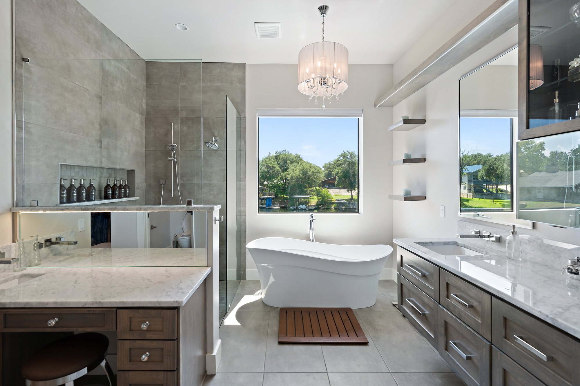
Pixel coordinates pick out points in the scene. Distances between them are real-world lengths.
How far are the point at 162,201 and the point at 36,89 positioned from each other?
1.16 meters

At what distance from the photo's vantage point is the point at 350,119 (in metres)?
3.88

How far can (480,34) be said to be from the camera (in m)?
1.90

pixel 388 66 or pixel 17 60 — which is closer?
pixel 17 60

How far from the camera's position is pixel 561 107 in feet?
4.07

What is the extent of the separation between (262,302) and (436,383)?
5.88ft

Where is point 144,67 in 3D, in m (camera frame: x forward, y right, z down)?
(2.01, -1.07, -0.92)

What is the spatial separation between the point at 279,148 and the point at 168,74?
2023mm

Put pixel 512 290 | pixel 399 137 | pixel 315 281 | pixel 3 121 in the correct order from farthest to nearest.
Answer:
pixel 399 137 → pixel 315 281 → pixel 3 121 → pixel 512 290

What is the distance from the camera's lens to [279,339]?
2.33 m

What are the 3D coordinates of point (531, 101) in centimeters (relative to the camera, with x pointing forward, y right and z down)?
(135, 120, -45)

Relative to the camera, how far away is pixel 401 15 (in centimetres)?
263

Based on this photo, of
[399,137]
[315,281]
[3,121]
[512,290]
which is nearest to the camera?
[512,290]

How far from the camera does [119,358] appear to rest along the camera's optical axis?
1.32 meters

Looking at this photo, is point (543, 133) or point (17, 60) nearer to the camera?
point (543, 133)

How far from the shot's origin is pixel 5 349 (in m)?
1.43

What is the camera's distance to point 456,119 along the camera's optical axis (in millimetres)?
2420

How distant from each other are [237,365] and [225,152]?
5.88 feet

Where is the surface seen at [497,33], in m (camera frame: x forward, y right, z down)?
(1.90, 1.44, -1.11)

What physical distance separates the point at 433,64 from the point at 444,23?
511 mm

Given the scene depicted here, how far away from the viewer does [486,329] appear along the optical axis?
131cm

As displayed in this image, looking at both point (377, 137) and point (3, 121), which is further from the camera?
point (377, 137)

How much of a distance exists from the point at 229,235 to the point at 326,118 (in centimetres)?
215
